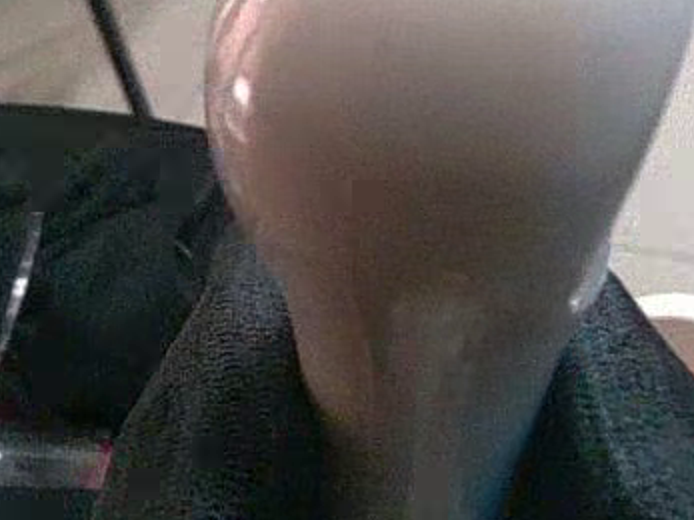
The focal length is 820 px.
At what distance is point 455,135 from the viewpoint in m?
0.06

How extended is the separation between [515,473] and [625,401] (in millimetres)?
13

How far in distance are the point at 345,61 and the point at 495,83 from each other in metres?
0.01

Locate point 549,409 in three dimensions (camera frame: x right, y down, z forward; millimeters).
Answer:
(17, 12, 71)

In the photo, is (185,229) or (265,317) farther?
(185,229)

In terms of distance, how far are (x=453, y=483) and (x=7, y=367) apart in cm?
63.5

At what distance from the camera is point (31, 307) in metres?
0.64

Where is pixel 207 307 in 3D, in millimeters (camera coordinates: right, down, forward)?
(-12, 4, 72)

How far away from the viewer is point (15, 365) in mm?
638

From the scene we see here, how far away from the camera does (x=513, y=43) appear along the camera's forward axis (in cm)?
6.0

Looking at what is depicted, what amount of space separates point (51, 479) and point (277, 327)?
25.29 inches

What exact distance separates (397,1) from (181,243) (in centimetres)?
68.7

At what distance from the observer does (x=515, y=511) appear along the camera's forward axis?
80mm

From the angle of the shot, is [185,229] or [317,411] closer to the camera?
[317,411]

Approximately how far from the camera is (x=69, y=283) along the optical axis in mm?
659

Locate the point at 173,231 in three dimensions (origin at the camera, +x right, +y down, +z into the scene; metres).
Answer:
(-0.157, -0.026, 0.735)

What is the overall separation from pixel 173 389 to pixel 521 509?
3.5cm

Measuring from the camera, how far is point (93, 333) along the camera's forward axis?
661 millimetres

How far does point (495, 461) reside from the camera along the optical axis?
0.07m

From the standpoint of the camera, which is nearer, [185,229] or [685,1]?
[685,1]

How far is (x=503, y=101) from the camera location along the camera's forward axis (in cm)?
6.1
